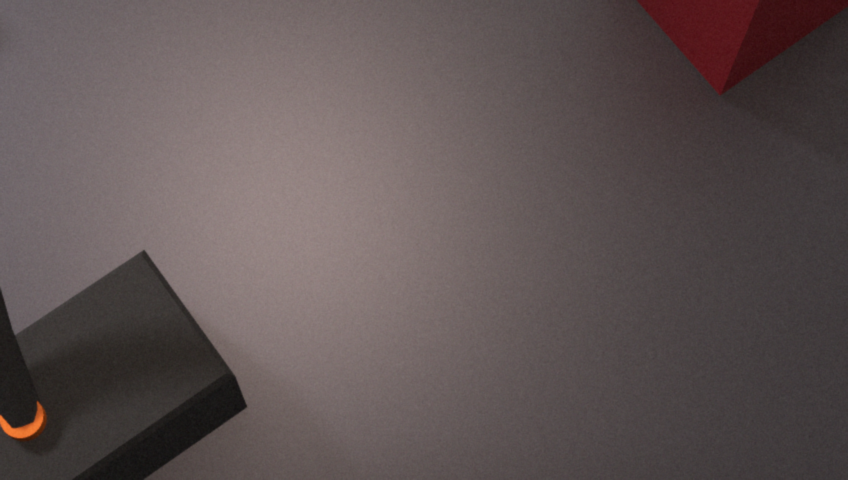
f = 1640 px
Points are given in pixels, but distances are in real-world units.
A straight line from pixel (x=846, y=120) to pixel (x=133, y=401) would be 28.9cm long.
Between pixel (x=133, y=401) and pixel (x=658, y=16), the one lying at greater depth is pixel (x=658, y=16).
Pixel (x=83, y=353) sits 54.7cm from the camera.
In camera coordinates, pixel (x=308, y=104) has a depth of 62.9cm.
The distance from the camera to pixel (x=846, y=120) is 62.8cm.
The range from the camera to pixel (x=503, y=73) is 63.4cm.
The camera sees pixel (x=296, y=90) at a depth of 63.1cm.
